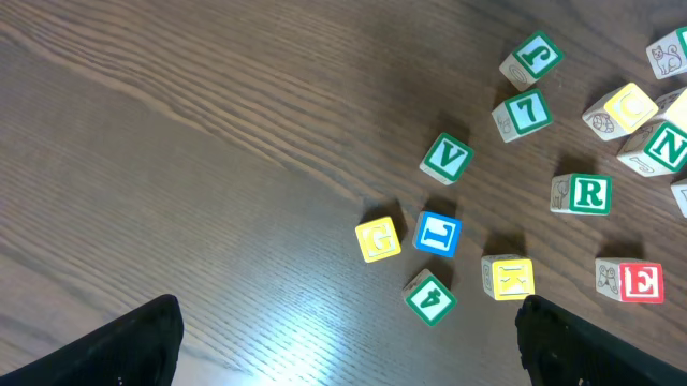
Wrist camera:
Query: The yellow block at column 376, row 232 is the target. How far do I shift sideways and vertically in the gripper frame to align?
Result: right by 2.4 cm, down by 7.7 cm
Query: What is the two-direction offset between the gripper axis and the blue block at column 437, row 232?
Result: right by 7.2 cm, down by 7.4 cm
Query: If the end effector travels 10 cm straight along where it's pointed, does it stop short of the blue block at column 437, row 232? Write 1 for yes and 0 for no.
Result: 1
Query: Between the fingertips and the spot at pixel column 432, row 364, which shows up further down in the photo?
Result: the spot at pixel column 432, row 364
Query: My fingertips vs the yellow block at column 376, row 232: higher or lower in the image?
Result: lower
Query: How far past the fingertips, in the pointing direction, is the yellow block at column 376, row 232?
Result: 16.4 cm
